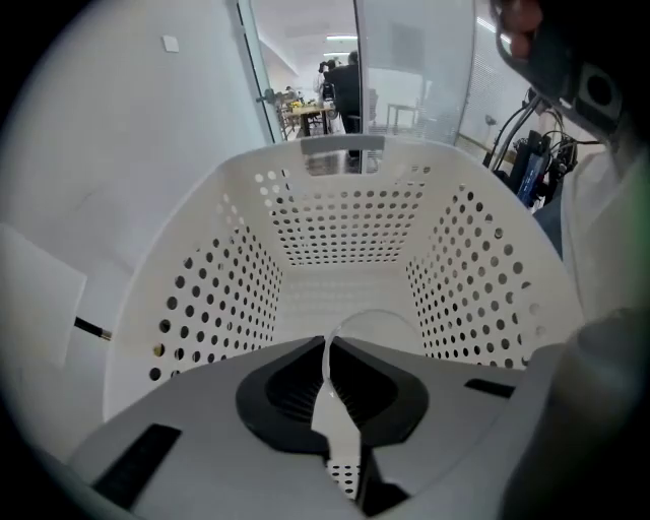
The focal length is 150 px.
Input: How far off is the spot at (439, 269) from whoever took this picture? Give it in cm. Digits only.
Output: 17.2
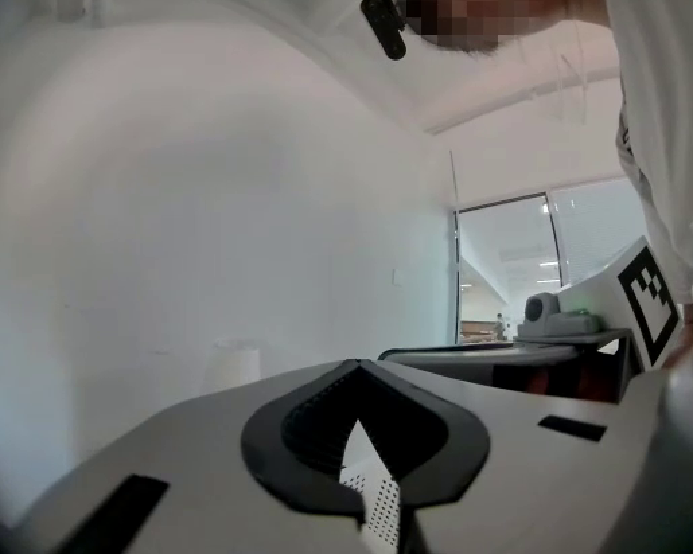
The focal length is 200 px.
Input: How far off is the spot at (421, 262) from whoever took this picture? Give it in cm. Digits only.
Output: 141.9
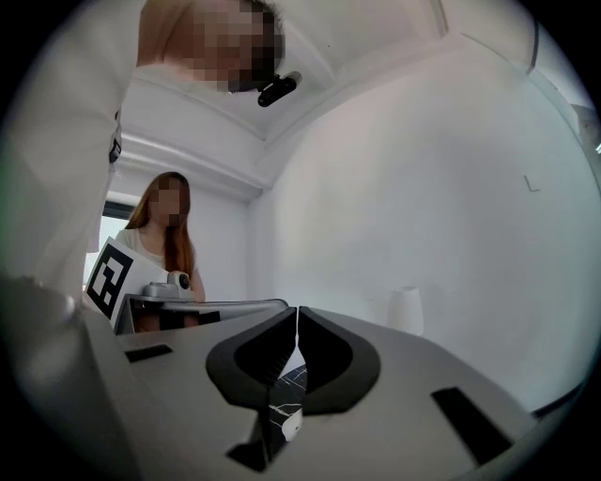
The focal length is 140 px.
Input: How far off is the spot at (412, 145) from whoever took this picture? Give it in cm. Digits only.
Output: 60.3
